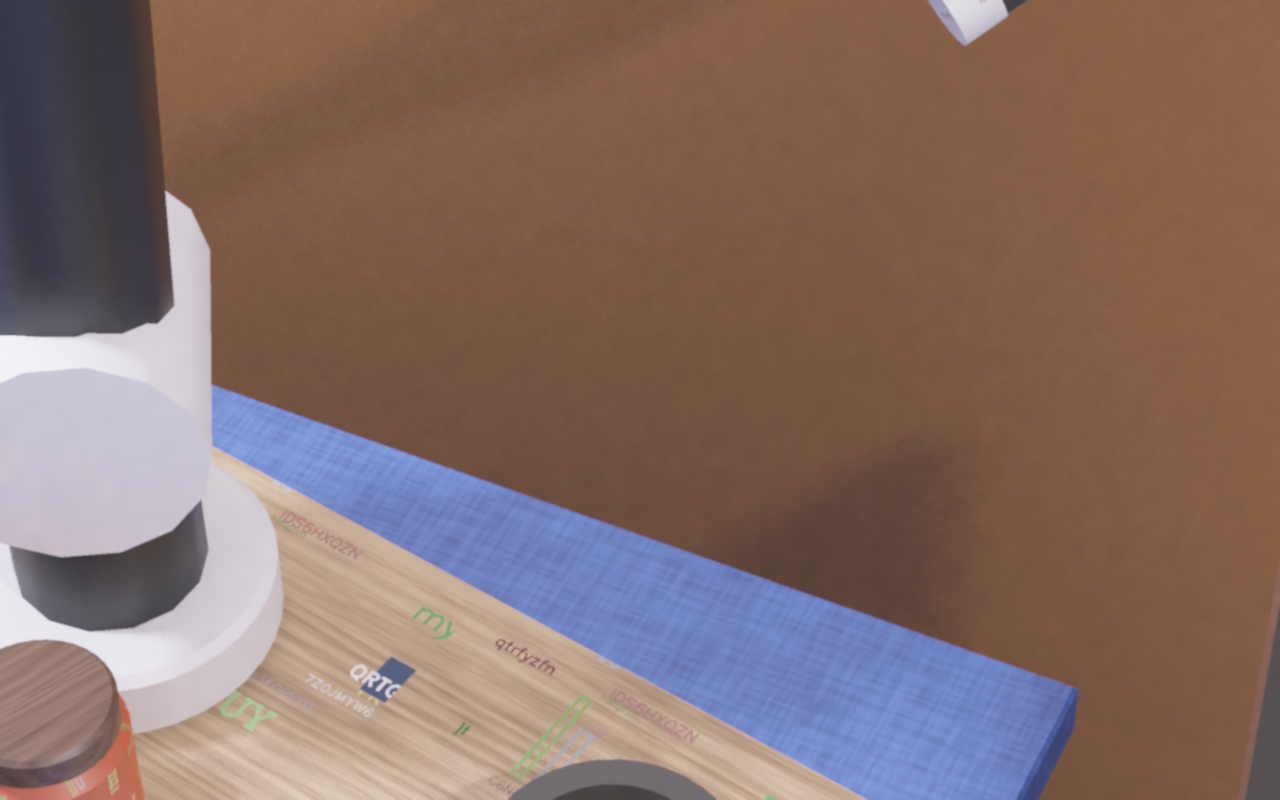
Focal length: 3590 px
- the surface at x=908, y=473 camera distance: 6.1 ft.
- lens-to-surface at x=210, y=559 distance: 4.7 ft.
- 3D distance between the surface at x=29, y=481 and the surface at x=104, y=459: 0.1 ft.
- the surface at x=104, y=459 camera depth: 4.3 ft.
